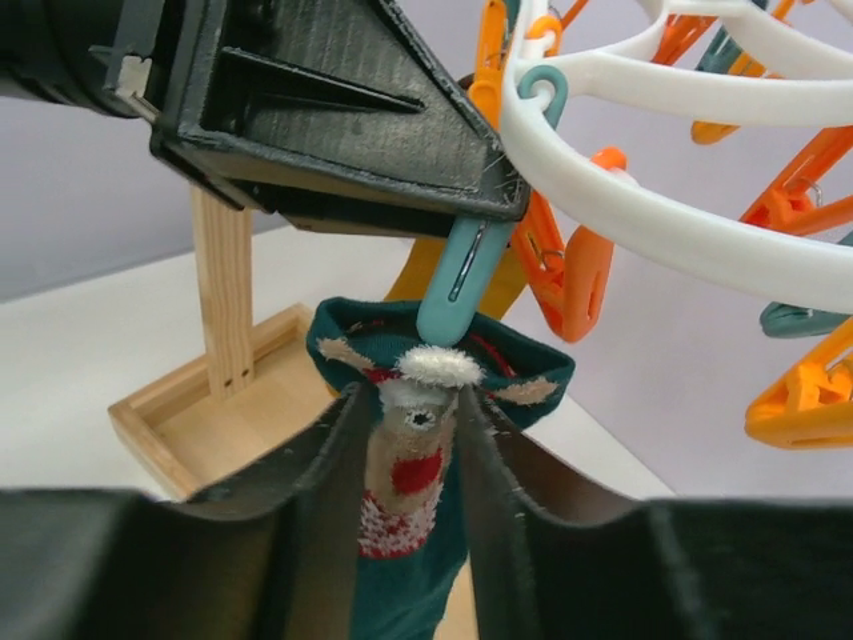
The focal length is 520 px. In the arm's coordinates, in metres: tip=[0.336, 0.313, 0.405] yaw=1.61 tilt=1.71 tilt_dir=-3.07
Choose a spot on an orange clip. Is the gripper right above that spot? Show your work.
Orange clip: at (804, 412)
Spot straight below the gripper: (413, 395)
Gap right in the picture ≈ 0.076 m
Gap up in the picture ≈ -0.028 m
Picture right, in the arm's axes = (cos(yaw), sin(yaw)) = (cos(1.61), sin(1.61)) = (-0.039, 0.999)
Picture up, in the arm's axes = (-sin(yaw), cos(yaw)) = (-0.999, -0.039)
Move = gap right × picture right + gap up × picture up = 0.076 × (-0.039, 0.999) + (-0.028) × (-0.999, -0.039) = (0.025, 0.077) m
Target = tip + move = (0.336, 0.313) + (0.025, 0.077) = (0.361, 0.390) m
Length of the move = √(0.025² + 0.077²) = 0.081 m
Lined up (within 0.02 m)? 0.081 ≥ 0.02, so no
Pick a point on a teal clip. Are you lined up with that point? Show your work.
Teal clip: at (475, 247)
Spot straight below the gripper: (413, 395)
Gap right in the picture ≈ 0.007 m
Gap up in the picture ≈ 0.018 m
Picture right, in the arm's axes = (cos(yaw), sin(yaw)) = (cos(1.61), sin(1.61)) = (-0.039, 0.999)
Picture up, in the arm's axes = (-sin(yaw), cos(yaw)) = (-0.999, -0.039)
Move = gap right × picture right + gap up × picture up = 0.007 × (-0.039, 0.999) + 0.018 × (-0.999, -0.039) = (-0.018, 0.006) m
Target = tip + move = (0.336, 0.313) + (-0.018, 0.006) = (0.318, 0.319) m
Length of the move = √((-0.018)² + 0.006²) = 0.019 m
Lined up (within 0.02 m)? 0.019 < 0.02, so yes
